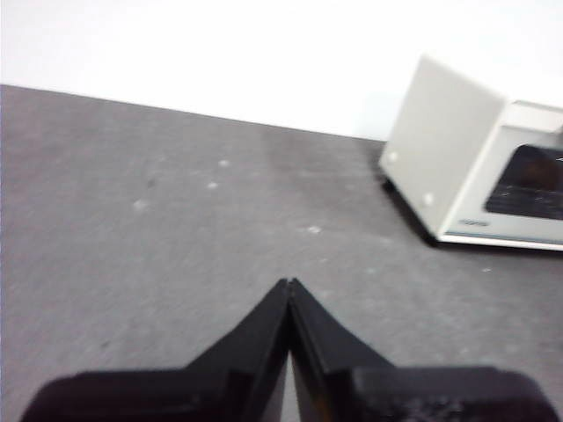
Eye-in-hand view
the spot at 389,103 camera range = 0.80 metres
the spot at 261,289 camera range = 0.38 metres
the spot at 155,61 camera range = 0.69 metres
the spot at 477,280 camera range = 0.47 metres
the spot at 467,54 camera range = 0.76 metres
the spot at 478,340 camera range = 0.39 metres
